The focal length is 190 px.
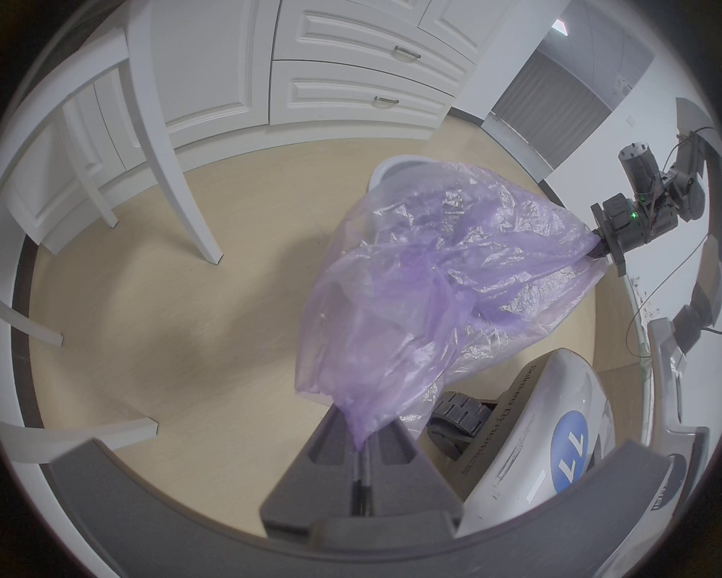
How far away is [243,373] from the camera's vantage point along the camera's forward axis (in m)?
0.269

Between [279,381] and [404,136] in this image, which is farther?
[404,136]

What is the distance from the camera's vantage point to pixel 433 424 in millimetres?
264

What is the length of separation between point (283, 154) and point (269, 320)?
493mm

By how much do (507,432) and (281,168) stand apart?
0.684 meters

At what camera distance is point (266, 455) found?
0.741ft

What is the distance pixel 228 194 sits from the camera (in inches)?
15.17

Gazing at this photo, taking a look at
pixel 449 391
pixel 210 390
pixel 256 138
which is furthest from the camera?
pixel 256 138

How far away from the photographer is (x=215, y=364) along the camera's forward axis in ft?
0.854

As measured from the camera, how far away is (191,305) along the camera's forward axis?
280 mm

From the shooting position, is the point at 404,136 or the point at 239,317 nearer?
the point at 239,317

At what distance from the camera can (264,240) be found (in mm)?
369

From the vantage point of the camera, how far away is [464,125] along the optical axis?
1.310 meters

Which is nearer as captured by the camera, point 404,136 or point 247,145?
point 247,145

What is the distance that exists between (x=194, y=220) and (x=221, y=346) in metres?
0.202

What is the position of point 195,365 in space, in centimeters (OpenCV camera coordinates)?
(-27.4, 12.5, 24.8)

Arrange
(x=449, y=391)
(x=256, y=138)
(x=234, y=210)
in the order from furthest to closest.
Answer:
(x=256, y=138)
(x=234, y=210)
(x=449, y=391)

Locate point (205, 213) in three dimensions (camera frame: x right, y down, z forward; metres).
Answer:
(-0.351, -0.171, 0.351)

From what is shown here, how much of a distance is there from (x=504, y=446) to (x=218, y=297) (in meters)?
0.448

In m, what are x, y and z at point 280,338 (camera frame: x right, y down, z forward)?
(-0.136, 0.083, 0.309)

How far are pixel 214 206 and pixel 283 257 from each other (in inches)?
8.88

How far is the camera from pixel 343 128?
1.820ft

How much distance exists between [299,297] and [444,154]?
968mm
